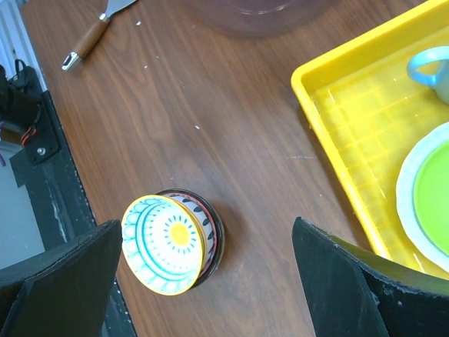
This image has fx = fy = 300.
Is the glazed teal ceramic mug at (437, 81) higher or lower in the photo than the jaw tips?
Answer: The glazed teal ceramic mug at (437, 81) is higher in the photo.
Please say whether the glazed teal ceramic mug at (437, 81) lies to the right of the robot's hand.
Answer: yes
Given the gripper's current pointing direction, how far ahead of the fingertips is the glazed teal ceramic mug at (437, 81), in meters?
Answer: Close to 0.23 metres.
